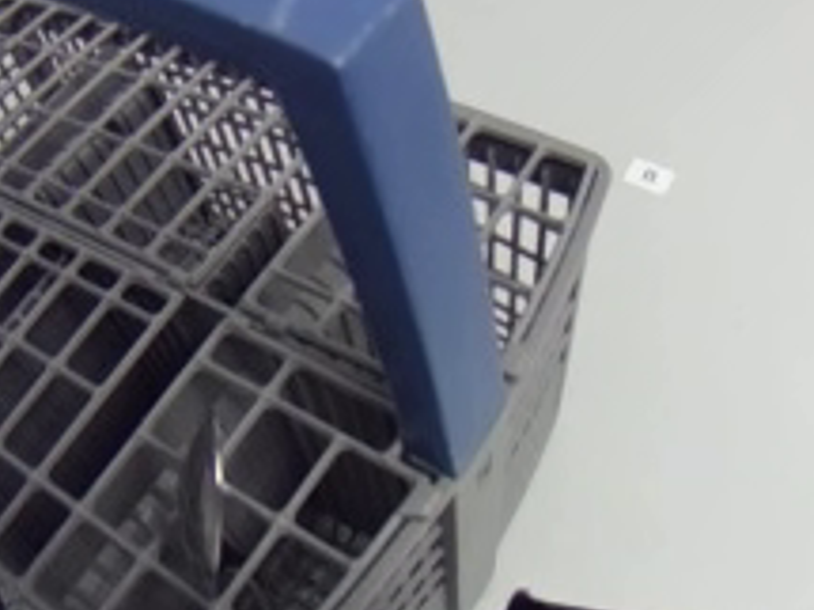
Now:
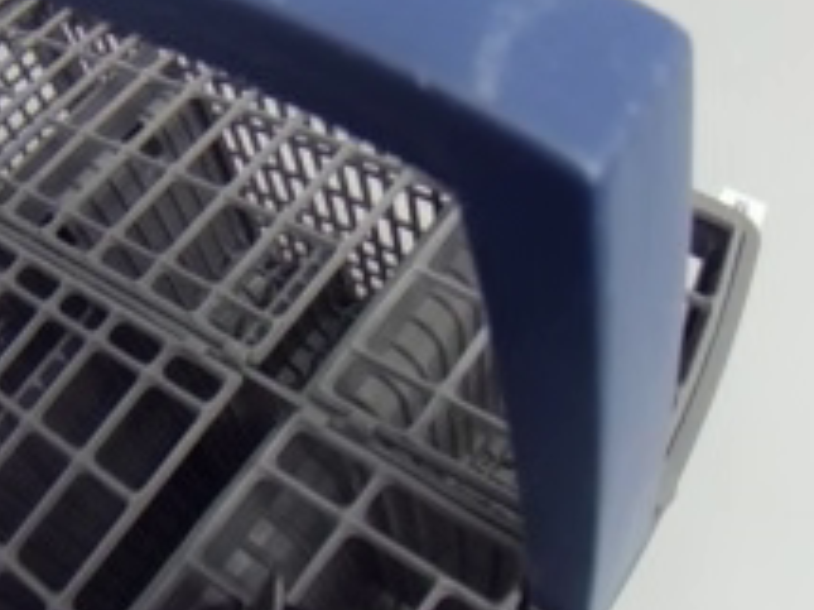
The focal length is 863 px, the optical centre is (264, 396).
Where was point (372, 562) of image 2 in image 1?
[290, 431]
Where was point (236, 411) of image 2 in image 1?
[178, 321]
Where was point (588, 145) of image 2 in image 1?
[336, 50]
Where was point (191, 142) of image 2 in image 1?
[144, 119]
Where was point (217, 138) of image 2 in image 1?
[167, 116]
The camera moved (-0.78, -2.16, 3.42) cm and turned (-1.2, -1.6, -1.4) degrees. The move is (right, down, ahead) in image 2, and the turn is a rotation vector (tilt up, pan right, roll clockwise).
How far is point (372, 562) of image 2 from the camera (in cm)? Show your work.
Match in image 1: (290, 431)
Lens distortion: small
Corrected for the turn = (290, 431) rotated by (1.2, 1.6, 1.4) degrees = (313, 414)
Parallax in y = 414 - 562 = -148 px
Pixels from centre = 414 - 396 = 18 px
Depth = (focal length * move down - pixels from centre * move ahead) / parallax = (863 * (-2.16) - 18 * 3.42) / (-148) = (-1864.08 - 61.56) / (-148) = -1925.64 / (-148) = 13.0 cm
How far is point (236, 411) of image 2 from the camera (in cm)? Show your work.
Match in image 1: (178, 321)
Lens distortion: small
Corrected for the turn = (178, 321) rotated by (1.2, 1.6, 1.4) degrees = (204, 301)
Parallax in y = 301 - 411 = -110 px
Pixels from centre = 301 - 396 = -95 px
Depth = (focal length * move down - pixels from centre * move ahead) / parallax = (863 * (-2.16) - (-95) * 3.42) / (-110) = (-1864.08 - (-324.9)) / (-110) = -1539.18 / (-110) = 14.0 cm
